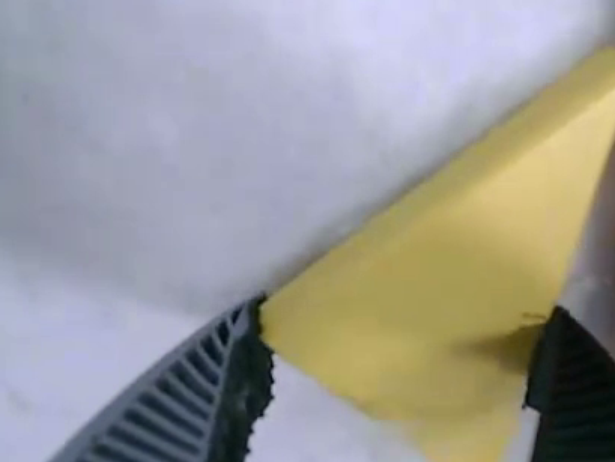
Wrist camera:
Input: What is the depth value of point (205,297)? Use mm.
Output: About 137 mm.
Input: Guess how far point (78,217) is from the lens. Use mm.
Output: About 127 mm.
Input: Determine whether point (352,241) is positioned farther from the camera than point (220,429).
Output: Yep.
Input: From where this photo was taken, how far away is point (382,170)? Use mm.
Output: About 117 mm.
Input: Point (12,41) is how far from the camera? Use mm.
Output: About 108 mm.
